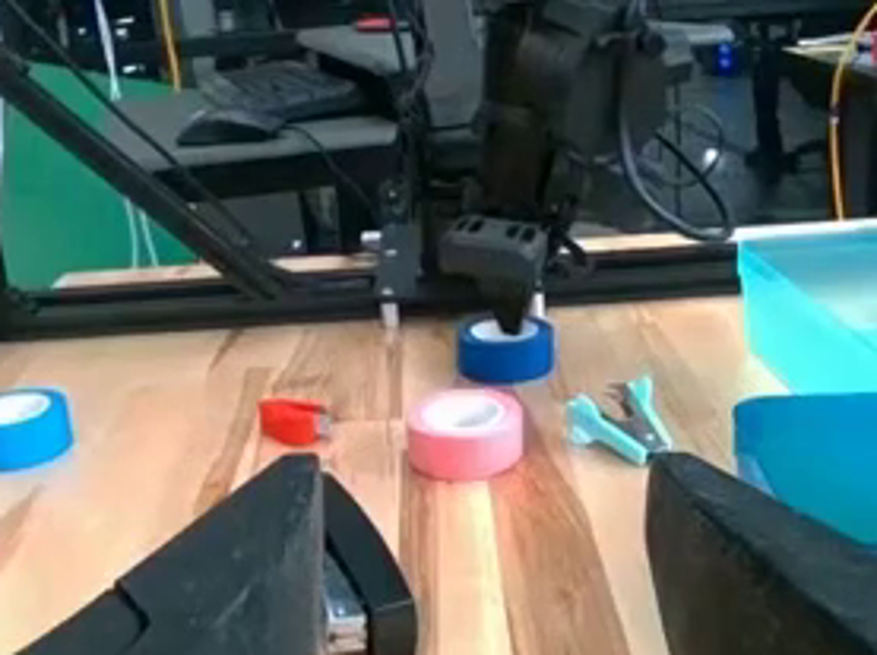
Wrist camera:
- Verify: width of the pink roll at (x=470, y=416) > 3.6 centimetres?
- yes
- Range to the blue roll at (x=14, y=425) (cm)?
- 56.1 centimetres
